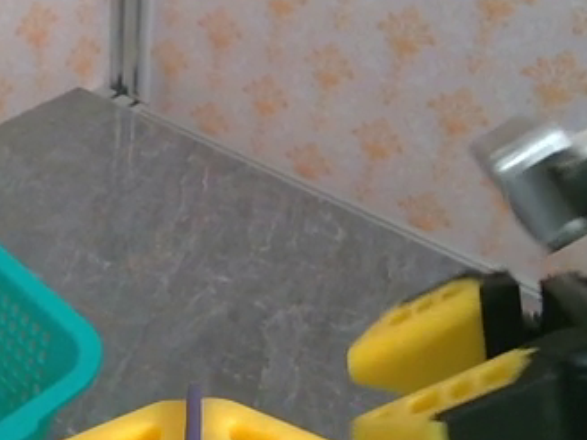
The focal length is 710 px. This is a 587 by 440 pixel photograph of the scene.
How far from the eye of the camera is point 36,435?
1.287 feet

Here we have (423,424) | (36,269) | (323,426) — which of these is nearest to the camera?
(423,424)

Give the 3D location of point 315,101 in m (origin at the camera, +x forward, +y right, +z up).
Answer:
(0.788, 0.024, 0.133)

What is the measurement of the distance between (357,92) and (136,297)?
335 mm

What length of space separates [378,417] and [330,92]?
22.35 inches

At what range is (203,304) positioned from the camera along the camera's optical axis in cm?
58.1

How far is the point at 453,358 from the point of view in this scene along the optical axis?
306 mm

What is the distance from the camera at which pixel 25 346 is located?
425 millimetres

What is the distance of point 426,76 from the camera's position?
71.2cm

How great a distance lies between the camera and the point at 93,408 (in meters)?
0.48

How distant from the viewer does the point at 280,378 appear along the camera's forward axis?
0.54 m

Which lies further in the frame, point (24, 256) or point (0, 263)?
point (24, 256)

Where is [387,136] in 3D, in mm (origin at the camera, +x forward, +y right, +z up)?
(766, 97, 89)

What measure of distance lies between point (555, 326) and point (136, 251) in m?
0.41

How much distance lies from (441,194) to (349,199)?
10.8cm

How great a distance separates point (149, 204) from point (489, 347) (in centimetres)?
43.2

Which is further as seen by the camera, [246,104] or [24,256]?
[246,104]

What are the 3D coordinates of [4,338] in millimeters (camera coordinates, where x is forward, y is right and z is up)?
(440, -187, -78)

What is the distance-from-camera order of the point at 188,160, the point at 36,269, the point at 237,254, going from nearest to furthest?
the point at 36,269 < the point at 237,254 < the point at 188,160

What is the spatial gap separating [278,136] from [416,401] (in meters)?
0.62

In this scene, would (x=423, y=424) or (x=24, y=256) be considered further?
(x=24, y=256)

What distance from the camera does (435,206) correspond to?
777 mm

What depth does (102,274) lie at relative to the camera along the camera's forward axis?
1.920 ft
